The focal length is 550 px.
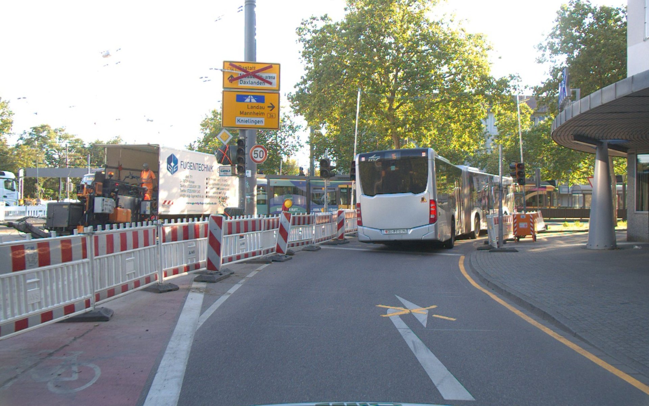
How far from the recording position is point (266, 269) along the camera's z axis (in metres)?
12.0

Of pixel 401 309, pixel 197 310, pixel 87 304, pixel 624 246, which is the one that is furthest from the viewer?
pixel 624 246

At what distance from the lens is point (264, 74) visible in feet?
59.3

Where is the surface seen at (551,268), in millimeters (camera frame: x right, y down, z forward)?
(4834, 1432, 11878)

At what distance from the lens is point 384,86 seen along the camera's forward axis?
94.0 ft

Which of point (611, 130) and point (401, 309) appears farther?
point (611, 130)

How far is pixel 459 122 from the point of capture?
103 feet

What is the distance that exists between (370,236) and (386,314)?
8.81 metres

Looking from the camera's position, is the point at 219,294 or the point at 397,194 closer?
the point at 219,294

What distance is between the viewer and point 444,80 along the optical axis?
29.8m

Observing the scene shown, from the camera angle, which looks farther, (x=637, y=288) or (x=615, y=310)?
(x=637, y=288)

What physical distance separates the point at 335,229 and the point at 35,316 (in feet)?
48.7

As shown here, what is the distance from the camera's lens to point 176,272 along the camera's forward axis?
9.44 m

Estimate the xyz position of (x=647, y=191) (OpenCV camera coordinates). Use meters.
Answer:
(11.01, -0.27, 18.90)

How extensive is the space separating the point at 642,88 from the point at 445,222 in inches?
285

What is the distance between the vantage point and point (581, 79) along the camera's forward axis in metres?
30.9

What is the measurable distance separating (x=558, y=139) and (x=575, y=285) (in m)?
7.67

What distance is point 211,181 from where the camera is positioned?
24.1 metres

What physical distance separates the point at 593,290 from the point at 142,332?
7.11 meters

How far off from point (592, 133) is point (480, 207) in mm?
10444

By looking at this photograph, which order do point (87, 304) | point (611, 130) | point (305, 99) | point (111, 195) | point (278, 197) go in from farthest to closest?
point (278, 197)
point (305, 99)
point (111, 195)
point (611, 130)
point (87, 304)

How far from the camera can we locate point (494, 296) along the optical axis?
30.8 ft

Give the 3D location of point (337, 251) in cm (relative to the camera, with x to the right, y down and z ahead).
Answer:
(25, 152, 1686)
